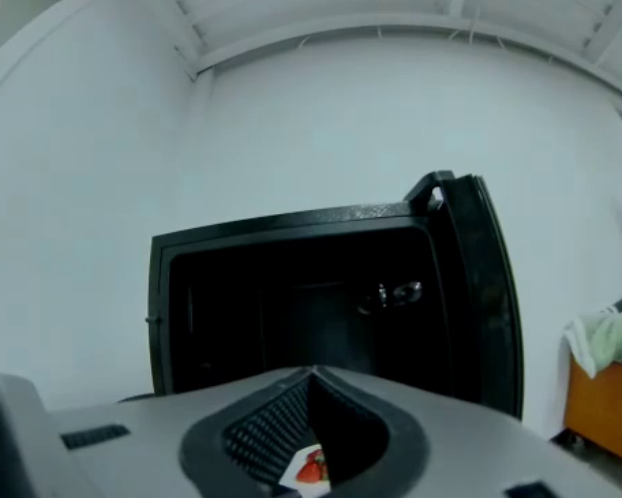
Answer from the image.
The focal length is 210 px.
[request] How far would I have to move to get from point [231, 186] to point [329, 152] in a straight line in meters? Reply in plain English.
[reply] About 0.481m apart.
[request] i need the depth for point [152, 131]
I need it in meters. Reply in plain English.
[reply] Around 0.847m.
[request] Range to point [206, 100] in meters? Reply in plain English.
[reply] 1.120m from the camera.
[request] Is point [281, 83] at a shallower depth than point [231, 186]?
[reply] No
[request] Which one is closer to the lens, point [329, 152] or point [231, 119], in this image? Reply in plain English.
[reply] The nearer one is point [329, 152].
